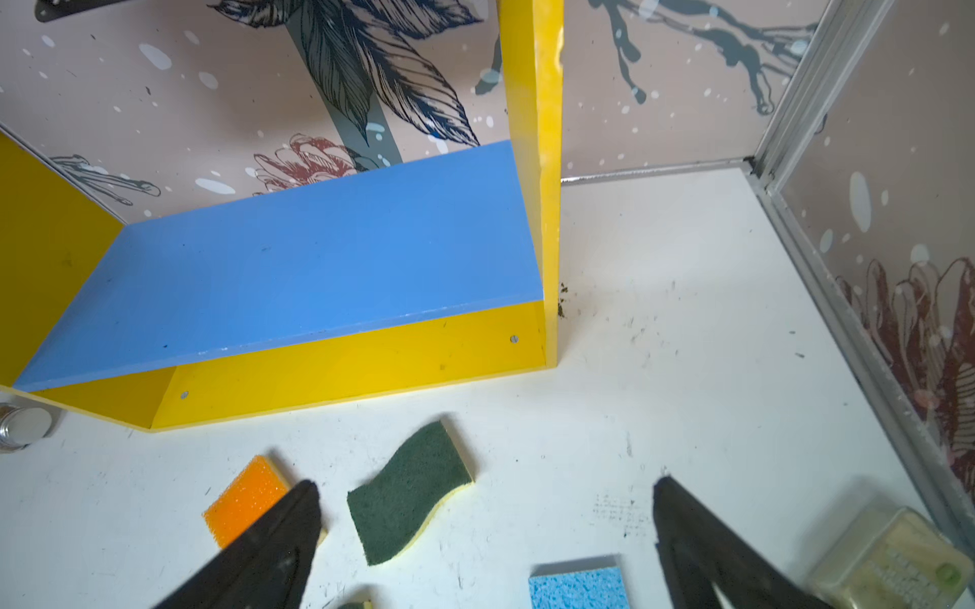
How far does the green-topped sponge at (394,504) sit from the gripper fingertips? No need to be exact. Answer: about 0.27m
